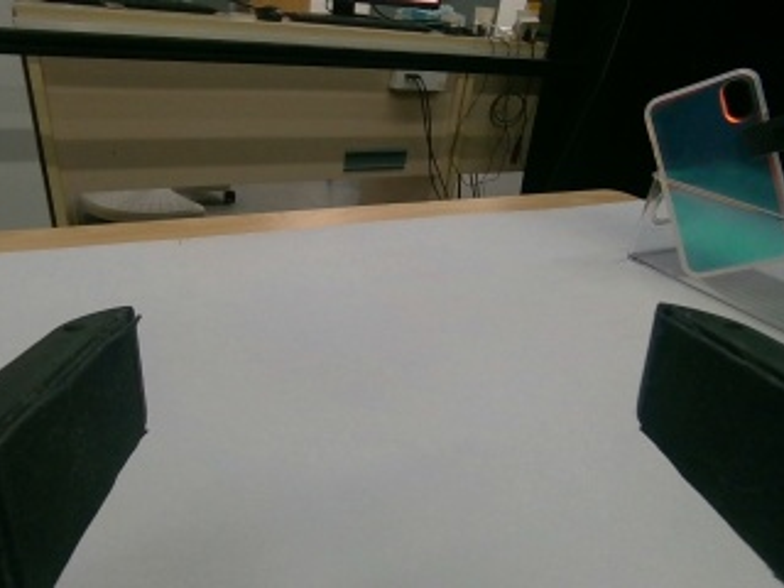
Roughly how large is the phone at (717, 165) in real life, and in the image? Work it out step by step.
Actual size ≈ 14.3 cm
Opposite edges: (698, 84), (742, 267)
Size in pixels = √((742 − 698)² + (267 − 84)²) = 188 px
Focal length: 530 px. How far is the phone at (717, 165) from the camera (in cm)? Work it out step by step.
Depth = focal length × actual size ÷ size in pixels = 530 × 14.3 ÷ 188 = 40.3 cm
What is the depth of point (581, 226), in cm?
51.8
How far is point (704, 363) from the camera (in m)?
0.078
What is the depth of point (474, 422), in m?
0.253
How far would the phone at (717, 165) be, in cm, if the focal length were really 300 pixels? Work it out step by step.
Depth = focal length × actual size ÷ size in pixels = 300 × 14.3 ÷ 188 = 22.8 cm
